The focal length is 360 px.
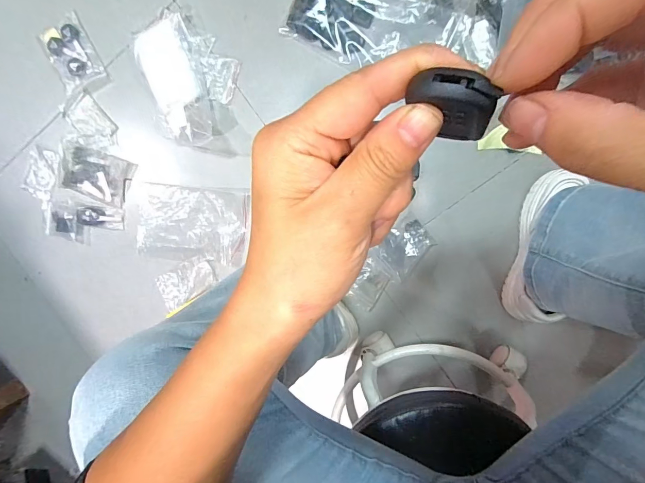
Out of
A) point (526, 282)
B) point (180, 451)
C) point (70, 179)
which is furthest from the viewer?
point (70, 179)

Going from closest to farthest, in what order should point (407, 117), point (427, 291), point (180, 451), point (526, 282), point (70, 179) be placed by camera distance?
1. point (407, 117)
2. point (180, 451)
3. point (526, 282)
4. point (427, 291)
5. point (70, 179)

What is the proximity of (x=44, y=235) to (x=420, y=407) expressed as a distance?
0.791 metres

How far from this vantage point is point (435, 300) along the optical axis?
25.08 inches

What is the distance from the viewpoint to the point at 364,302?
0.629m

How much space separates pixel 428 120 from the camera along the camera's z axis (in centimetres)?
12.0

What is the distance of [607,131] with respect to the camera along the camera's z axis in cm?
9.1

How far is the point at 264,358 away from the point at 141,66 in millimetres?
722

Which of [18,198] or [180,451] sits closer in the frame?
[180,451]

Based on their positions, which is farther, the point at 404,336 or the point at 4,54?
the point at 4,54

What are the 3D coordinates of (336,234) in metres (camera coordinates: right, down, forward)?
(0.006, -0.002, 0.127)

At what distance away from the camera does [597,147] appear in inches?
3.63

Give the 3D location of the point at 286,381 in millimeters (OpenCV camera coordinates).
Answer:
(-36, 148, 367)

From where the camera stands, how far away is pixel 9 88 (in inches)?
30.30

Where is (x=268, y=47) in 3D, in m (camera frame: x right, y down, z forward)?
(-0.093, -0.344, 0.665)

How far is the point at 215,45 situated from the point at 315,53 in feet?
0.606

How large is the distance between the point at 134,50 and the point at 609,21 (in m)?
0.782

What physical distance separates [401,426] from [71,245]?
0.718 m

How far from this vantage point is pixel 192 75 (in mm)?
678

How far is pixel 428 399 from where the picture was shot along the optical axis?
0.440 metres

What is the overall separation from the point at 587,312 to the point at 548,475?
18.5 centimetres

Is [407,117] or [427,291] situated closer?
[407,117]

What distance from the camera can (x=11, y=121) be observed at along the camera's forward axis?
2.505ft
